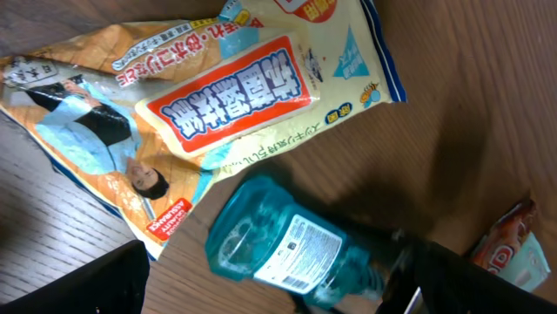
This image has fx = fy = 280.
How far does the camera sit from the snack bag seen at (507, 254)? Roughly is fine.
roughly 35 cm
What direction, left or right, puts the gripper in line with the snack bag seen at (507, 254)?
right
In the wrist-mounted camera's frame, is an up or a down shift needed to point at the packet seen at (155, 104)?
up
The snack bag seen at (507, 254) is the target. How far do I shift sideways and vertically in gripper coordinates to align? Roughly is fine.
right by 29 cm, then down by 19 cm
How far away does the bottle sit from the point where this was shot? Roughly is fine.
roughly 21 cm
